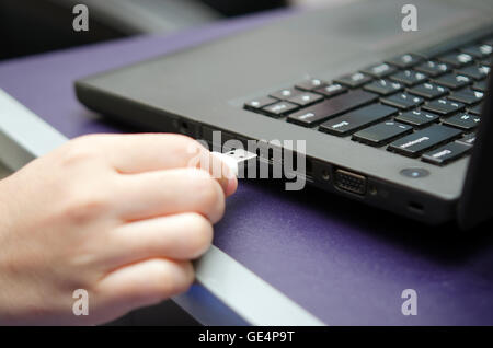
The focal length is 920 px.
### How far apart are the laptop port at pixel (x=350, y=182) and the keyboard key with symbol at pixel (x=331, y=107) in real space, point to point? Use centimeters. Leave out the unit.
6.4

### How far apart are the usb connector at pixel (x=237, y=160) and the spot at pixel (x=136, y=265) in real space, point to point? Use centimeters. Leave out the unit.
7.8

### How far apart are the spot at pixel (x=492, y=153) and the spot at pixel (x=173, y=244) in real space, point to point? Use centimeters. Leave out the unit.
13.0

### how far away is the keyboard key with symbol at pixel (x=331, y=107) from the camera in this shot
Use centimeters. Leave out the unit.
44.6

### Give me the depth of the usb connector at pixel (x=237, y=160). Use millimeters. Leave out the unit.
422

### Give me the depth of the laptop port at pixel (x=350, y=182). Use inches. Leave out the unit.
15.5

